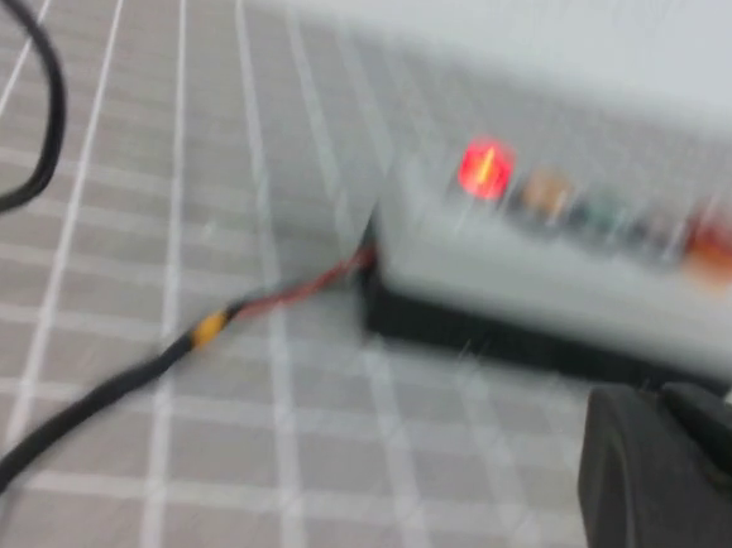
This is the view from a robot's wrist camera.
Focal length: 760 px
Query: If I'm looking through this camera, how far away is the point at x=139, y=547?
1: 24.5 cm
2: 74.6 cm
3: 130.1 cm
4: 42.8 cm
Result: 1
Query: Judge whether the point at x=140, y=186 lies more than 80 cm away from the camera.
1: No
2: Yes
Result: 1
Query: Find out if the point at x=168, y=131 is farther than 20 cm from the camera
1: No
2: Yes
Result: 2
Query: Can you tell if the point at x=296, y=254 is more than 20 cm away from the camera?
1: Yes
2: No
Result: 1
